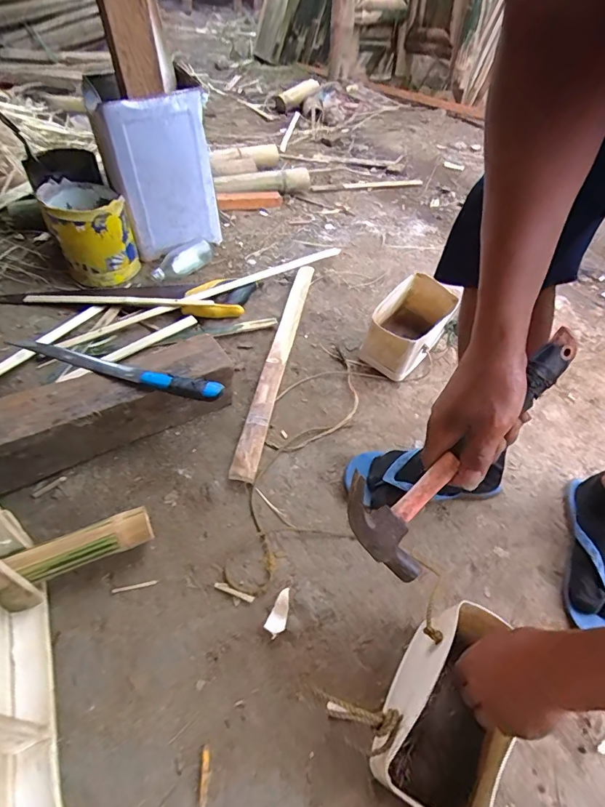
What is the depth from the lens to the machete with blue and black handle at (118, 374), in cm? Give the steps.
Edge pixels: (11, 345), (223, 393)
Real size across the view ≈ 34.5 cm
Size in the image = sqrt((223 - 11)^2 + (393 - 345)^2) = 217 px
Focal length ≈ 430 px
Distance from the camera = focal length * real size / size in the image = 430 * 34.5 / 217 = 68.4 cm
